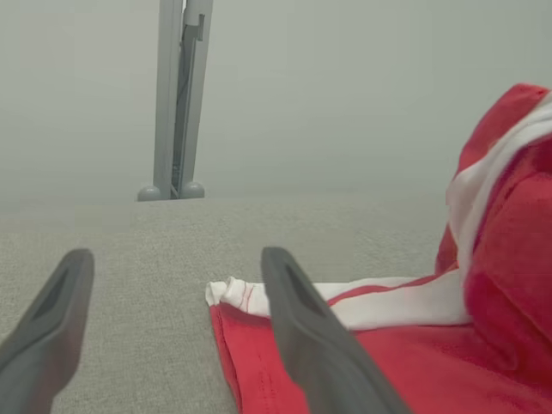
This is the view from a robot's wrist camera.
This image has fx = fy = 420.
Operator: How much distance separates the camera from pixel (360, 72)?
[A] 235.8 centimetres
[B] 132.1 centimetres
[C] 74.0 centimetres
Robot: C
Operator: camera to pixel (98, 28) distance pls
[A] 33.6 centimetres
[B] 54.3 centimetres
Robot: B
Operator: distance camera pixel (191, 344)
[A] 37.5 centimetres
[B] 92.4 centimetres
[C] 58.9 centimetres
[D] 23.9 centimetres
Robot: D
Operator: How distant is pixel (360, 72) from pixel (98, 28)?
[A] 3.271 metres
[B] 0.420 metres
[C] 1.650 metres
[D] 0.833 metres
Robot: B
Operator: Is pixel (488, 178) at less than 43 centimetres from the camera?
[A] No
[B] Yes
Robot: B
